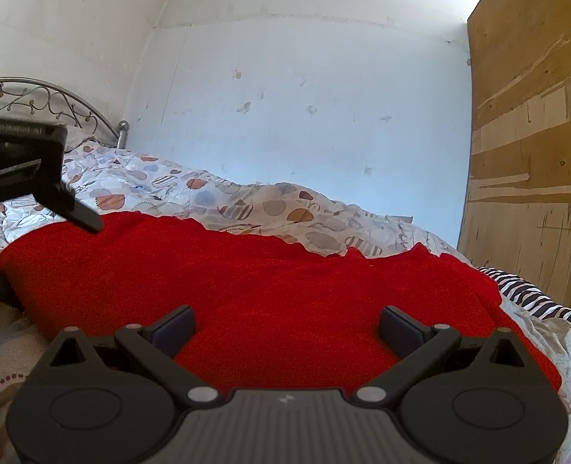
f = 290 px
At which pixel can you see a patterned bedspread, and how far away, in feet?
(245, 205), 2.2 feet
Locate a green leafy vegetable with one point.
This image doesn't seem to have a green leafy vegetable in it.
